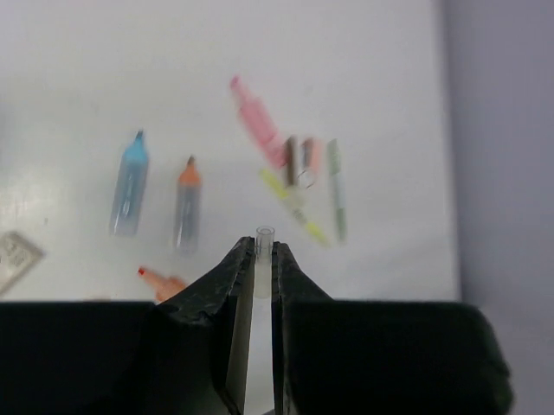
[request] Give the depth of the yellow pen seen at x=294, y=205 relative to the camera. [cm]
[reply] Around 43.7 cm.
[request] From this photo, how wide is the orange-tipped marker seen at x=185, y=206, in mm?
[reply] 25 mm
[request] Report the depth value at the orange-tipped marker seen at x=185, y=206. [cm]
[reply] It's about 35.6 cm away.
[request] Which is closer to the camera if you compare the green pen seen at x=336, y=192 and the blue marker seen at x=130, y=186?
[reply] the blue marker
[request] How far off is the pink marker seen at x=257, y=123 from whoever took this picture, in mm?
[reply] About 400 mm from the camera.
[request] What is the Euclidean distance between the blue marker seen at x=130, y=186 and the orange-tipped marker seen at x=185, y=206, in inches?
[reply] Close to 2.3 in.
